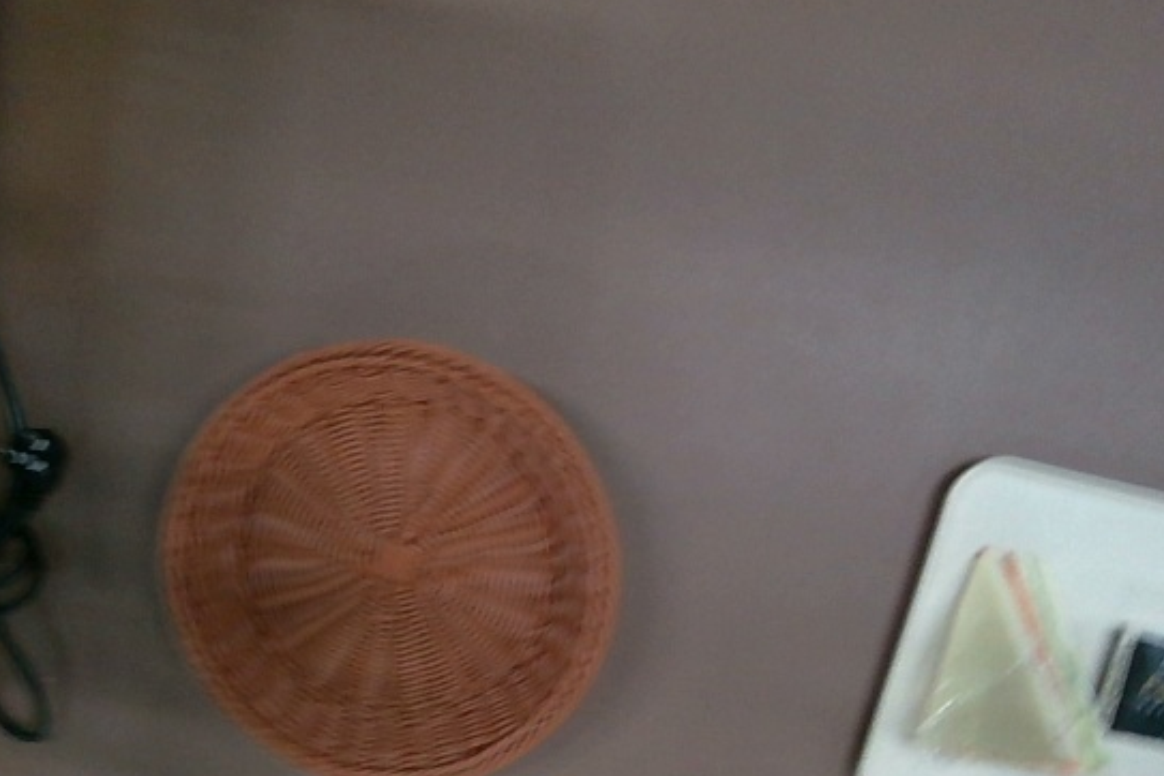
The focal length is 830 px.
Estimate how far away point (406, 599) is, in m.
0.57
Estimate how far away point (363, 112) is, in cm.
53.7
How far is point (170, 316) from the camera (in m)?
0.56
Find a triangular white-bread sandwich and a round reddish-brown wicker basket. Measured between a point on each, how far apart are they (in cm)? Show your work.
Triangular white-bread sandwich: pixel (1012, 702), depth ≈ 57.9 cm
Round reddish-brown wicker basket: pixel (393, 556), depth ≈ 57.0 cm
Difference in the image plane ≈ 44.4 cm
Depth difference = 57.9 - 57.0 = 0.9 cm
Straight-line distance = sqrt(difference in the image plane^2 + depth difference^2) = sqrt(44.4^2 + 0.9^2) = 44.4 cm
